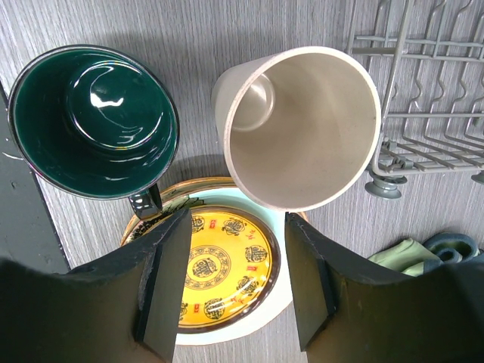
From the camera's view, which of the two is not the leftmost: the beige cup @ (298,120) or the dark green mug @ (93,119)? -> the beige cup
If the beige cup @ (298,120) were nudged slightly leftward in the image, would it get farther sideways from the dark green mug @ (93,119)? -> no
